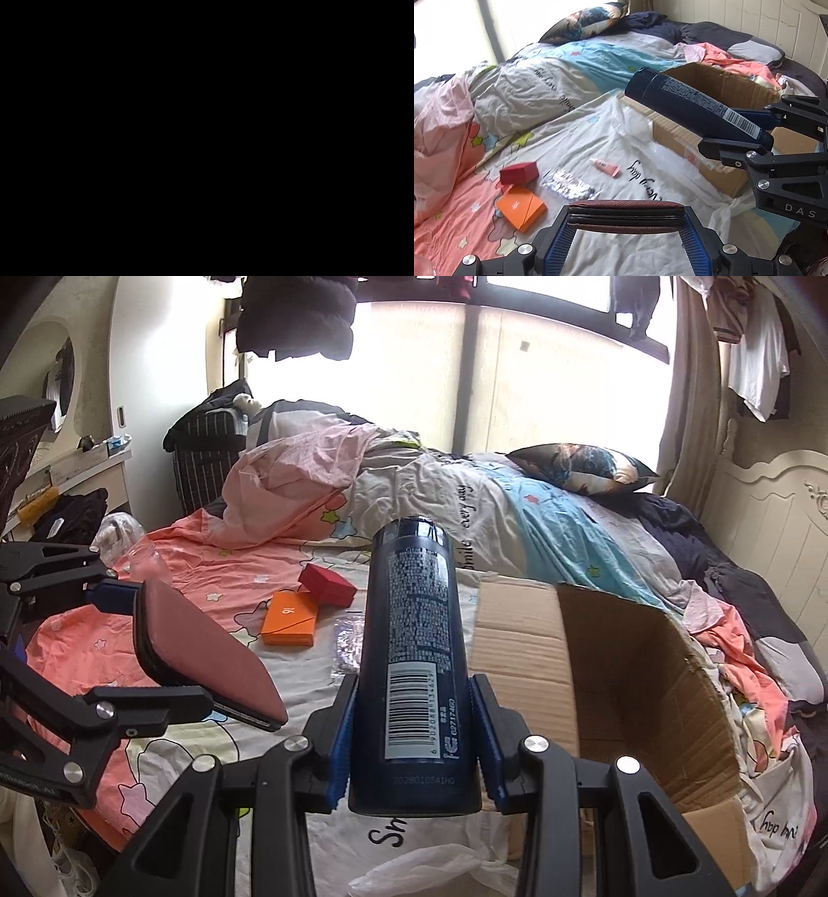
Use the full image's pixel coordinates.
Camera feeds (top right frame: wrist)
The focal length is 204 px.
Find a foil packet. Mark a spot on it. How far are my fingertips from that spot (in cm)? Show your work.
Where the fingertips would meet: at (626, 210), depth ≈ 13.1 cm
Foil packet: at (568, 186), depth ≈ 40.3 cm
Ahead = object depth − fingertip depth = 40.3 − 13.1 = 27.2 cm
Right of the fingertips ≈ -12.0 cm
Down from the fingertips ≈ 2.2 cm
Total distance = √(ahead² + right² + down²) = √(27.2² + (-12.0)² + 2.2²) = 29.8 cm
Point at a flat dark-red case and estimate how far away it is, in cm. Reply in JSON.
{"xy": [626, 212], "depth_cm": 10.1}
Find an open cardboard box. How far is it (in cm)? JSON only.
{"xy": [720, 86], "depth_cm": 41.9}
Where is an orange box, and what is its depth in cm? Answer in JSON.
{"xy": [520, 207], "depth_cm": 35.7}
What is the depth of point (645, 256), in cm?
30.3
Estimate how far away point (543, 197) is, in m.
0.40
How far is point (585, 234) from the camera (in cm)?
33.4
